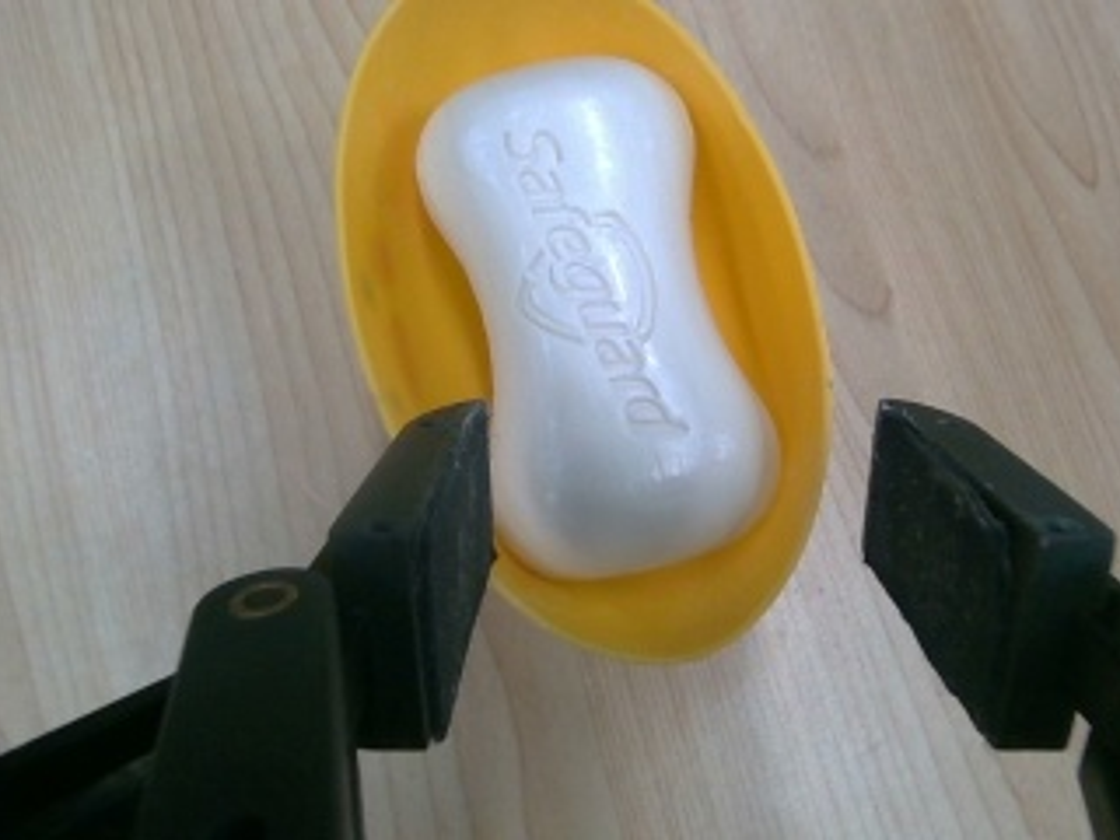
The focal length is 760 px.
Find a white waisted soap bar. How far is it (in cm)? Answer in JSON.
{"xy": [635, 442], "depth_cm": 12.4}
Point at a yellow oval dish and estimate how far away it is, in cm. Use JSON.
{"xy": [663, 614], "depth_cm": 12.7}
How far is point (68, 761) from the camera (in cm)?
6.1
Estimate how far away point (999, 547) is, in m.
0.073
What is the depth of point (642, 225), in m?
0.130
